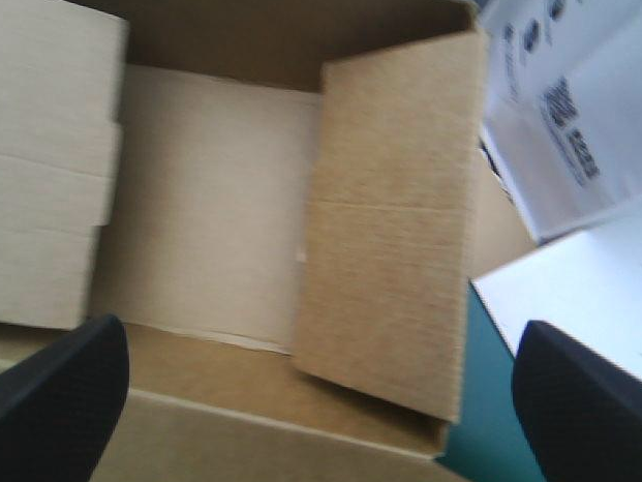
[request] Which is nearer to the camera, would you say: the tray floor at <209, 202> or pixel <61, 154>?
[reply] Pixel <61, 154>
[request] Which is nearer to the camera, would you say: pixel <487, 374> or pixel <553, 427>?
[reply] Pixel <553, 427>
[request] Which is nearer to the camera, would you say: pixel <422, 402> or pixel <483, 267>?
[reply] Pixel <422, 402>
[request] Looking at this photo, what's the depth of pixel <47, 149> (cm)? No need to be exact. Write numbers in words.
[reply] Twenty-eight centimetres
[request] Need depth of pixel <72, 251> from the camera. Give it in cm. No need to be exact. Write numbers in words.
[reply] Twenty-nine centimetres
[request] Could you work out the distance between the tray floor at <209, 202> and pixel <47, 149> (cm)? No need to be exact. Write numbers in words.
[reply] Eleven centimetres
